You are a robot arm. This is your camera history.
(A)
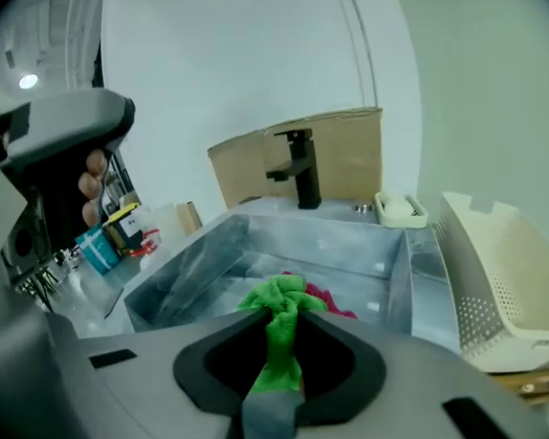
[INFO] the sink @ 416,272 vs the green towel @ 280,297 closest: The green towel.
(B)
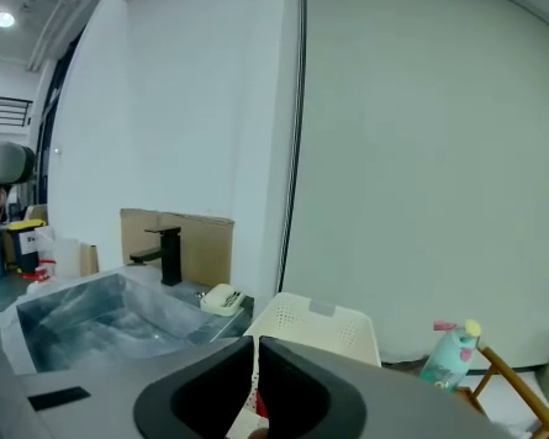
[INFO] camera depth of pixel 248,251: 51 centimetres.
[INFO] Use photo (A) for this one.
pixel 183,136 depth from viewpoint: 69 centimetres.
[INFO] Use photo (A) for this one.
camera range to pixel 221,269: 42 centimetres.
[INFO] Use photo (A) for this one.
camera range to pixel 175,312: 31 centimetres.
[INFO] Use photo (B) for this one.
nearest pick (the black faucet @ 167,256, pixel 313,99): The black faucet @ 167,256.
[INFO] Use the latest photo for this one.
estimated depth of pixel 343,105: 62 centimetres.
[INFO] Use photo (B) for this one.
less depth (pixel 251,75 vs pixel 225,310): Pixel 225,310.
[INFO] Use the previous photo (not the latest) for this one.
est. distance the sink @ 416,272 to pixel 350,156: 29 centimetres.
